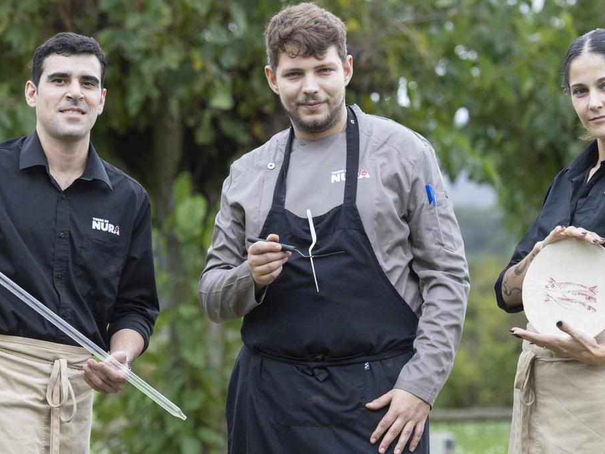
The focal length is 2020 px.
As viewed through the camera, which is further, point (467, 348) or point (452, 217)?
point (467, 348)

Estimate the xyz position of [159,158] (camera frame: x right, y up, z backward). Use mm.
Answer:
(-859, 412, -12165)

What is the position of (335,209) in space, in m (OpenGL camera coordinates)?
(0.10, 0.05, -5.97)

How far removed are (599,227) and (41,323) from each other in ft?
5.70

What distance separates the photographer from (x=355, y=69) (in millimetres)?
11797

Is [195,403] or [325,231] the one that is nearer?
[325,231]

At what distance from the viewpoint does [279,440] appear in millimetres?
5973

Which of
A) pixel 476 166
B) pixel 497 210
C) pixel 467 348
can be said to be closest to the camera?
pixel 476 166

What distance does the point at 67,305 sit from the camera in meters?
6.38

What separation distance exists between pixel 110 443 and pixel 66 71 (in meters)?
5.43

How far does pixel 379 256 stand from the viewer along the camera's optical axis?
234 inches

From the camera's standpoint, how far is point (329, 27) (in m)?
6.09

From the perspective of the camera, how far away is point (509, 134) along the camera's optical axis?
14.9 metres

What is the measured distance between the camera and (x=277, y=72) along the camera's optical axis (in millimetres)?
6184

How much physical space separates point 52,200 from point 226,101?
14.1 feet

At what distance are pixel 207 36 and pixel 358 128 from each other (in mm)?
4876

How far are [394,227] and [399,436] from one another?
0.62m

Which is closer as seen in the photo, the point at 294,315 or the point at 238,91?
the point at 294,315

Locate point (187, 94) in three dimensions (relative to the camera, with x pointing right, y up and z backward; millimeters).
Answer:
(-631, 725, -11079)

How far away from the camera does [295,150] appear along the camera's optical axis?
634 centimetres

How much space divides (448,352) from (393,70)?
6.16m

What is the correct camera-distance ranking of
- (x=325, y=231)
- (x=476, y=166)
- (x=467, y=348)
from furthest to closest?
1. (x=467, y=348)
2. (x=476, y=166)
3. (x=325, y=231)

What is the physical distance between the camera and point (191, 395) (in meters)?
10.9
